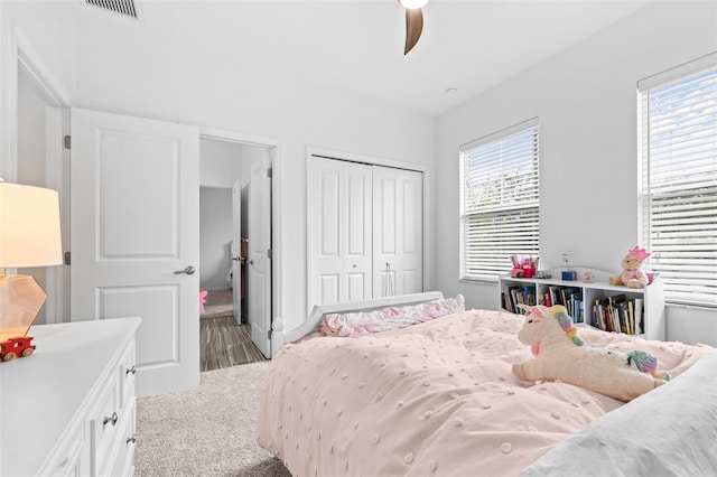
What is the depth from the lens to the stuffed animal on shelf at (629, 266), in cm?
229.3
